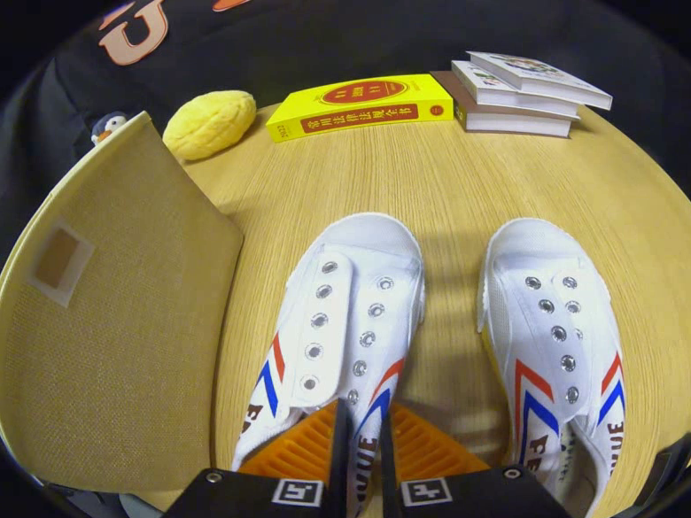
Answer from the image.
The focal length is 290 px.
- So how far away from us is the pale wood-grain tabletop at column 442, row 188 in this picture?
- ~26.2 centimeters
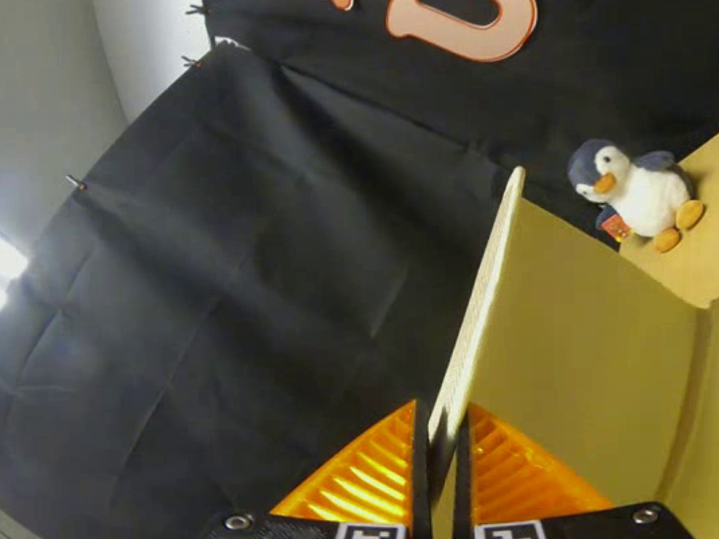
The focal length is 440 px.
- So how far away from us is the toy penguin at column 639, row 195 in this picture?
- ~54.6 centimeters
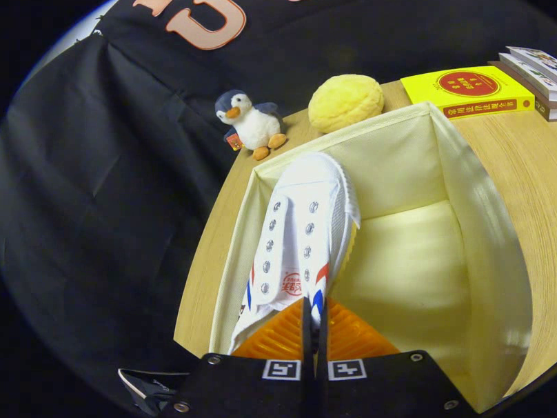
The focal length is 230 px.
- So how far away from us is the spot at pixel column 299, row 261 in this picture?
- ~14.8 centimeters
